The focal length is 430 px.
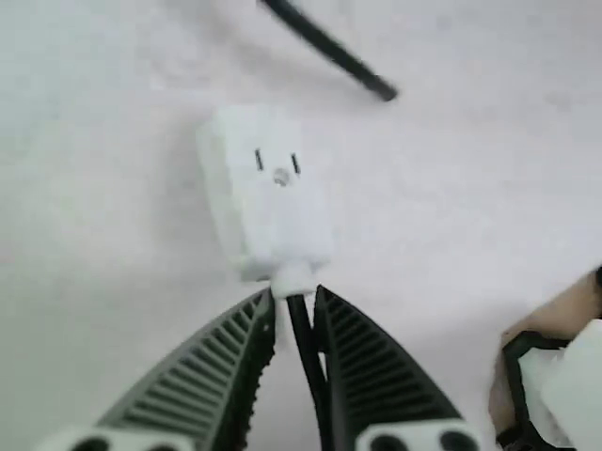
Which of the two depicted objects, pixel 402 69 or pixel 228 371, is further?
pixel 402 69

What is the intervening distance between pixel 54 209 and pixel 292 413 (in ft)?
0.508

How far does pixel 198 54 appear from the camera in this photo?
13.7 centimetres

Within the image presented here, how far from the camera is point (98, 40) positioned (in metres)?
0.131

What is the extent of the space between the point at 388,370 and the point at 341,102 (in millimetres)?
93

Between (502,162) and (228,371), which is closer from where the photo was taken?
(228,371)

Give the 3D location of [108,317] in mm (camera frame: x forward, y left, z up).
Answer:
(180, 77, -40)

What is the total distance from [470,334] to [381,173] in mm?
107

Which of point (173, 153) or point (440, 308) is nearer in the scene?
point (173, 153)

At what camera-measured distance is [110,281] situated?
172mm

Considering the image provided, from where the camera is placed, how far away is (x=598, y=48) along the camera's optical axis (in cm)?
15.0

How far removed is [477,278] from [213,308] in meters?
0.122

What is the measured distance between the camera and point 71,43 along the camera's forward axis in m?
0.130

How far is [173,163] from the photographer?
0.150 metres

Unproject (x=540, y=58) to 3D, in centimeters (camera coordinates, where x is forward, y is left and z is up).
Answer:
(15.2, -8.8, 5.8)

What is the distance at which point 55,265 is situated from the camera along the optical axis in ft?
0.545

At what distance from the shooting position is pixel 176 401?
0.087 meters

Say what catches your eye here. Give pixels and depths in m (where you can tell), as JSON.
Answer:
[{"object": "outlet socket", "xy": [268, 188]}, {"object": "table", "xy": [489, 216], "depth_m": 0.184}]
